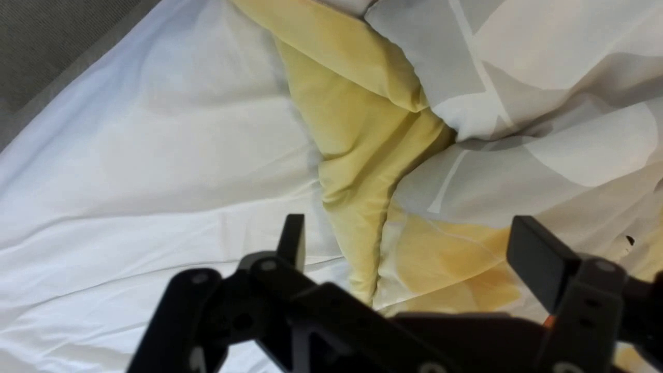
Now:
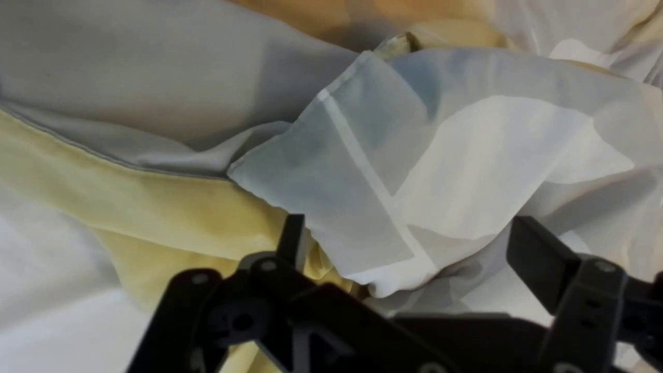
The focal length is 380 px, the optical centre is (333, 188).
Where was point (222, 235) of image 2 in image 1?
[354, 60]
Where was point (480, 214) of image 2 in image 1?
[549, 66]
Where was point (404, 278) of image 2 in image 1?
[477, 117]
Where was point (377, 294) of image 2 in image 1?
[458, 136]
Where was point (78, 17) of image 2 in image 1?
out of view
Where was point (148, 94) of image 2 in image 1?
out of view
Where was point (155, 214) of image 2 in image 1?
[316, 34]
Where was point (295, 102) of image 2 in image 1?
out of view
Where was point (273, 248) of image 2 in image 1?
[386, 80]
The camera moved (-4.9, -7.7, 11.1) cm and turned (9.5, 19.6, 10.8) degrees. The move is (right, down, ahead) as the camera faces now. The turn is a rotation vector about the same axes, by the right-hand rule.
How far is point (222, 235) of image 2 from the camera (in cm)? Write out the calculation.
In image 1: (354, 60)
Lens distortion: small
Corrected for the turn = (354, 60) rotated by (-9.5, -19.6, -10.8) degrees = (204, 133)
Parallax in y = 133 − 235 = -102 px
Pixels from centre = 133 − 188 = -55 px
Depth = (focal length × move down − pixels from centre × move ahead) ÷ parallax = (380 × (-7.7) − (-55) × 11.1) ÷ (-102) = (-2926 − (-610.5)) ÷ (-102) = -2315.5 ÷ (-102) = 22.7 cm
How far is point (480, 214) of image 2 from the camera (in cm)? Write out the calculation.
In image 1: (549, 66)
Lens distortion: small
Corrected for the turn = (549, 66) rotated by (-9.5, -19.6, -10.8) degrees = (379, 121)
Parallax in x = 379 − 480 = -101 px
Pixels from centre = 379 − 333 = 46 px
Depth = (focal length × move right − pixels from centre × move ahead) ÷ parallax = (380 × (-4.9) − 46 × 11.1) ÷ (-101) = (-1862 − 510.6) ÷ (-101) = -2372.6 ÷ (-101) = 23.5 cm
